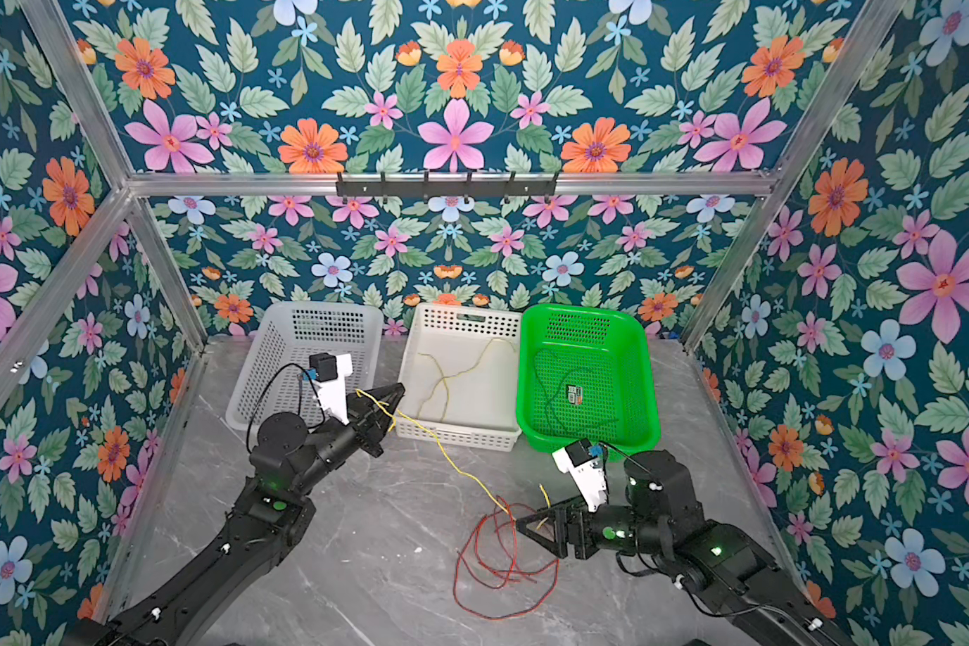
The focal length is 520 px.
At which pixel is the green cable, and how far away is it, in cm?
(548, 403), 109.4 cm
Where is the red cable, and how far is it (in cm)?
(471, 539), 91.4 cm
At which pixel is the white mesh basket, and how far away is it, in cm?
(278, 358), 114.8 cm
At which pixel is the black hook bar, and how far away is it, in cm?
(382, 187), 93.1 cm
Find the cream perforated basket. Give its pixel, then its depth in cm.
(460, 373), 115.3 cm
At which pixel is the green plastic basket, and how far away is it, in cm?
(589, 374), 115.3 cm
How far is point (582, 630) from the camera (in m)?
0.820
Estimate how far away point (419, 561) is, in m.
0.890
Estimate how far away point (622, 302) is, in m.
1.188
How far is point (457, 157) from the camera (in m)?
0.926
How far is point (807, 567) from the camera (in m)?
0.908
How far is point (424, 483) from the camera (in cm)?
99.4
